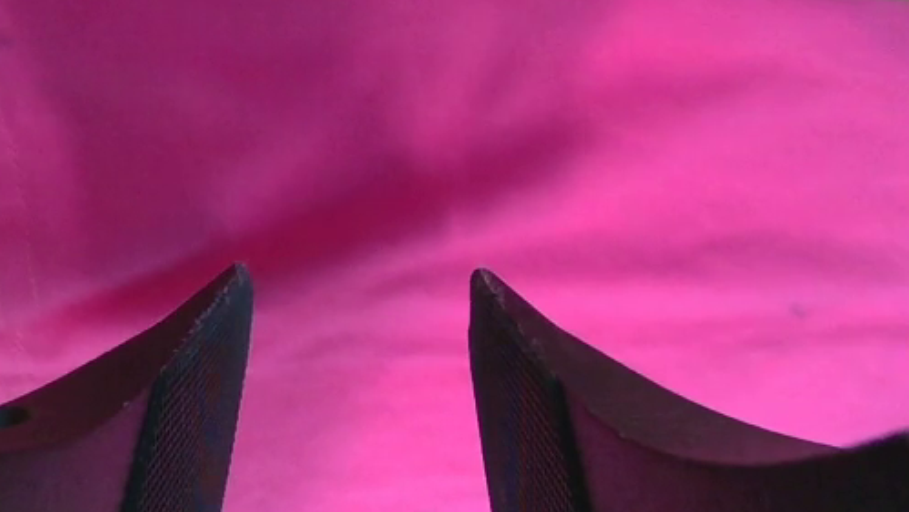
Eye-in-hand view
fingertips to the pink cloth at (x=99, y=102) along approach axis = 1.8 cm.
the pink cloth left-right relation to gripper = Left.
